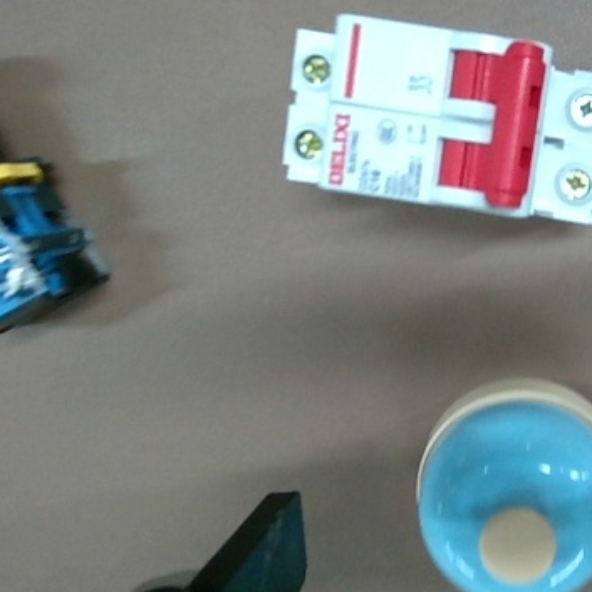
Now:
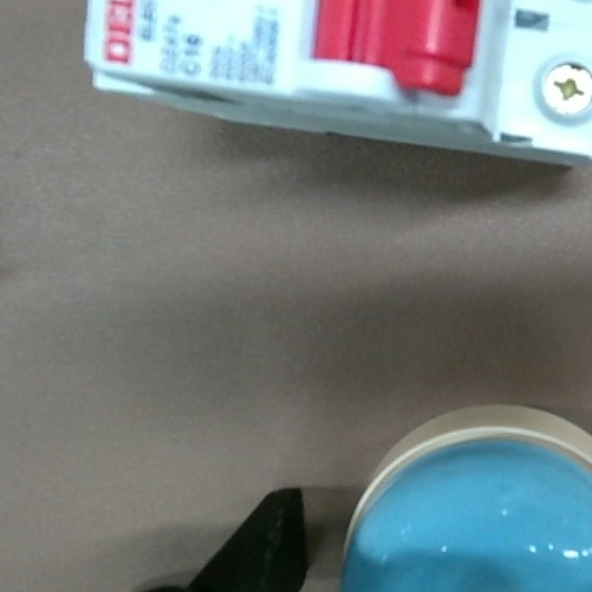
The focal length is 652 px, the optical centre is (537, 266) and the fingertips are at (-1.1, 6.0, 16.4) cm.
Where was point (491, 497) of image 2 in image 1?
[520, 436]
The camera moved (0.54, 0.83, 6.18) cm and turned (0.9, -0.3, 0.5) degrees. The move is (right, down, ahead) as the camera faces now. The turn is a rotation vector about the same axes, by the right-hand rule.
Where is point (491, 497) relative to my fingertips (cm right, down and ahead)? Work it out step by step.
Same point in image 1: (520, 436)
Lens distortion: small
With the camera's turn undone = (520, 436) rotated by (-0.9, 0.3, -0.5) degrees = (525, 447)
Disparity in y = 447 - 497 = -50 px
Pixels from centre = 447 - 266 = 181 px
Depth = (focal length · move down - pixels from centre · move ahead) / disparity = (652 · 0.83 - 181 · 6.18) / (-50) = (541.16 - 1118.58) / (-50) = -577.42 / (-50) = 11.5 cm
Right of the camera = (x - centre x) · depth / focal length = (491 - 537) · 11.5 / 652 = -0.8 cm
Down from the camera = (y - centre y) · depth / focal length = (497 - 266) · 11.5 / 652 = 4.1 cm
Offset = (right, down, depth) - fingertips = (-0.8, 4.1, 11.5) - (-1.1, 6.0, 16.4) = (0.3, -1.9, -4.9) cm
Would the fingertips close on that exact spot? no
